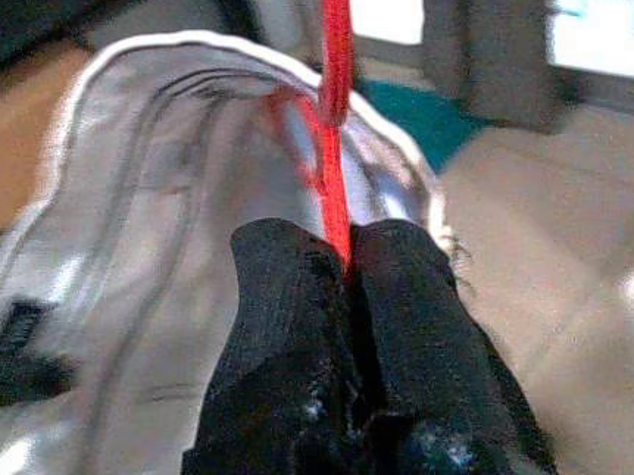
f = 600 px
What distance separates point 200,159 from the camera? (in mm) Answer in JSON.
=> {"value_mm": 199}
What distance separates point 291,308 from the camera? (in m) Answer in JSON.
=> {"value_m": 0.072}
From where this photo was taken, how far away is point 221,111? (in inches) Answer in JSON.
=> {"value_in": 7.4}
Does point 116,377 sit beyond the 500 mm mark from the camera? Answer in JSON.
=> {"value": false}
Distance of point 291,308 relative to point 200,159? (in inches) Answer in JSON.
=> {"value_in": 5.4}
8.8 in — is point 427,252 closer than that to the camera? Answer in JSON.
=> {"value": true}
